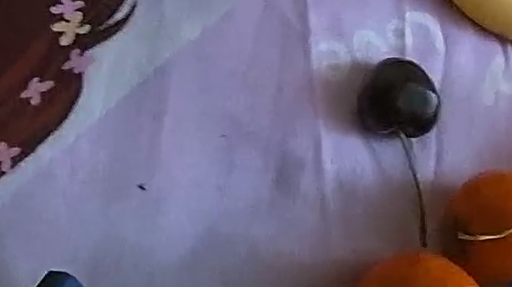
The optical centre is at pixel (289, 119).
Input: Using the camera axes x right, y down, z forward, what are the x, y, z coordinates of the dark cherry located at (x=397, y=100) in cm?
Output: (3.4, -1.1, 16.0)
